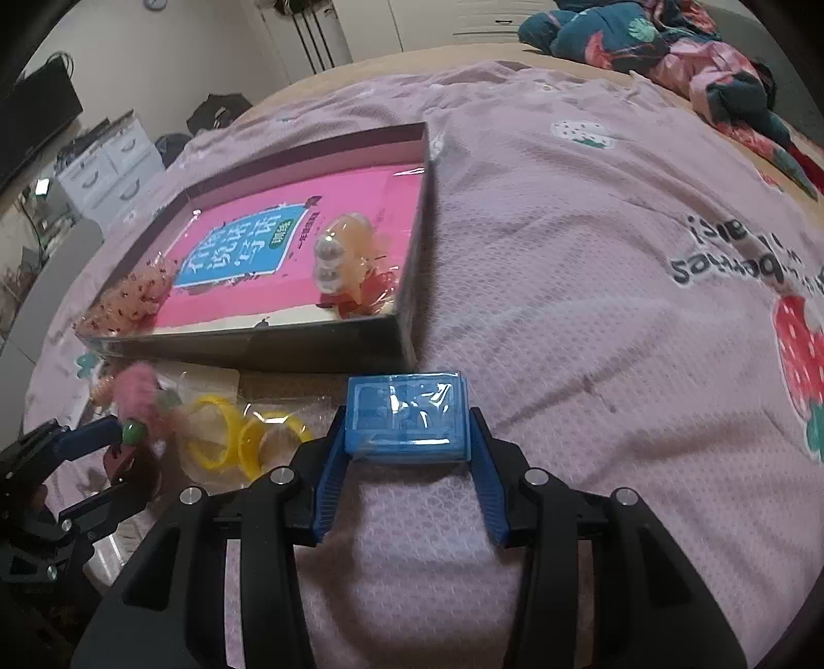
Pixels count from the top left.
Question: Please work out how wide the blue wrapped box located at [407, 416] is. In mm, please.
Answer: My estimate is 42 millimeters.

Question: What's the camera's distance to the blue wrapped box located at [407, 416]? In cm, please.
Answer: Its depth is about 10.4 centimeters.

